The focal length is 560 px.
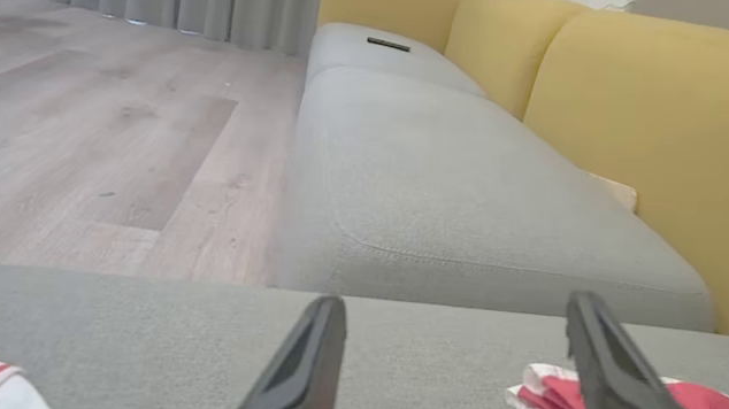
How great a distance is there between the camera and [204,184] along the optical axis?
5.015 feet

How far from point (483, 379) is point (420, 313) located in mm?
96

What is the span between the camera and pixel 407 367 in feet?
1.15

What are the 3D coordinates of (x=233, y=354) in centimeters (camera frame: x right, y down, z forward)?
(-7.6, 8.9, 33.9)

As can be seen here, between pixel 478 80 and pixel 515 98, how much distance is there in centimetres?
39.6

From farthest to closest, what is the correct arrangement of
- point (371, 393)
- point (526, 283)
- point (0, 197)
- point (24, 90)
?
point (24, 90) → point (0, 197) → point (526, 283) → point (371, 393)

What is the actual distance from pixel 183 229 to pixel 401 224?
2.503ft

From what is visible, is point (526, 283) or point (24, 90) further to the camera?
point (24, 90)

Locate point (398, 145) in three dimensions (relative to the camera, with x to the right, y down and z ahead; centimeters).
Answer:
(5.5, -9.2, 89.6)

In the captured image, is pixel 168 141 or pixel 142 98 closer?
pixel 168 141

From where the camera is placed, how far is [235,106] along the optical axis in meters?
2.31

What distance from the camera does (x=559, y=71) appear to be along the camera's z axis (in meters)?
1.48

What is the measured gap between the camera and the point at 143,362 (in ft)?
1.04

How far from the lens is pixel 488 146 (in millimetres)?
1008

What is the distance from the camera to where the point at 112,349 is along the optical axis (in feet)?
1.08

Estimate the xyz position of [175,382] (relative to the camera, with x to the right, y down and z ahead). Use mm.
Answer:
(-99, 95, 306)

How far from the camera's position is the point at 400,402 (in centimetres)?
31.4

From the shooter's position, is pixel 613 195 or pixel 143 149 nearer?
pixel 613 195

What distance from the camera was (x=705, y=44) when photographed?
0.97 m

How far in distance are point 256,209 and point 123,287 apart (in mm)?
1045

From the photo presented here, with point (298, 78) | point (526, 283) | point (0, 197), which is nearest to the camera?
point (526, 283)

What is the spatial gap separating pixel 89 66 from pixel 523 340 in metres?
2.38

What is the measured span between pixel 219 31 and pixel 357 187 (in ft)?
10.44
